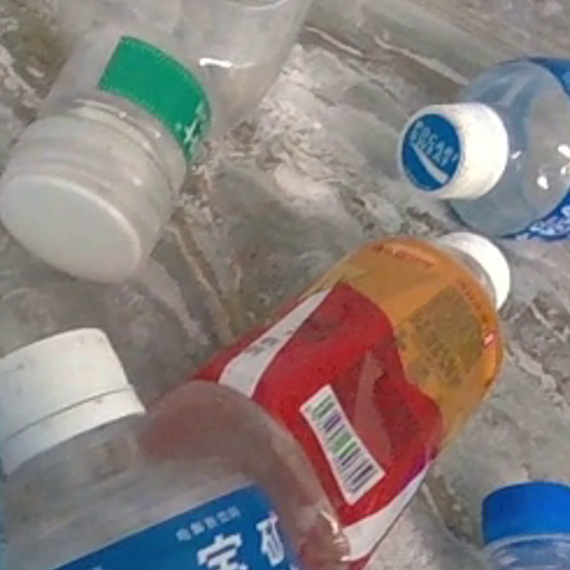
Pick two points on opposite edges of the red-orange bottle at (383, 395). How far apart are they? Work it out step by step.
Actual size ≈ 5.1 cm
Endpoints: (283, 307), (441, 445)
Size in pixels = √((441 - 283)² + (445 - 307)²) = 210 px
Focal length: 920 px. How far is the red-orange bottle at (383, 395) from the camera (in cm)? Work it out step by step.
Depth = focal length × actual size / size in pixels = 920 × 5.1 / 210 = 22.3 cm
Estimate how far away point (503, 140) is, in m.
0.296
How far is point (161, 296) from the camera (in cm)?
25.7
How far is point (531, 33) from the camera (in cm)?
43.0
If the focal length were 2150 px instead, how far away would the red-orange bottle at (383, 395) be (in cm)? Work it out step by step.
Depth = focal length × actual size / size in pixels = 2150 × 5.1 / 210 = 52.2 cm
